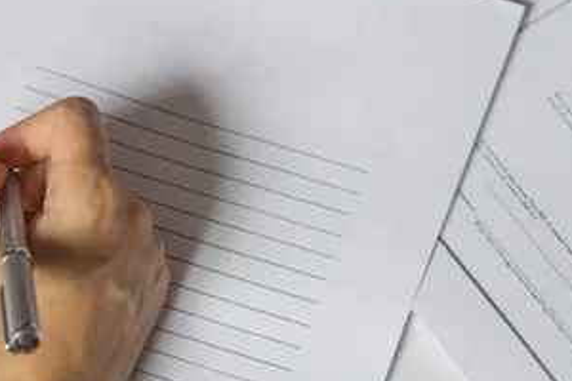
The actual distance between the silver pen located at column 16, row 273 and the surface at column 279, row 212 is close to 5.5 inches.
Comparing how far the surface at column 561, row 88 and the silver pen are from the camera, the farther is the surface at column 561, row 88.
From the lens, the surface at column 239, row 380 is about 29.9 inches away.
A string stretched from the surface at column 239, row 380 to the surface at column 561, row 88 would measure 7.1 inches.
